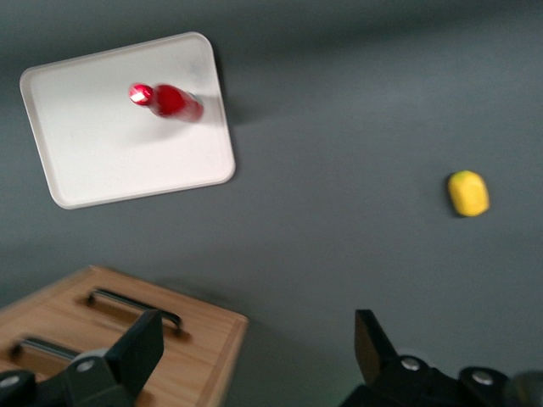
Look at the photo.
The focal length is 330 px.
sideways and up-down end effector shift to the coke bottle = left: 142 millimetres / up: 158 millimetres
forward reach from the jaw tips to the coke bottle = 320 millimetres
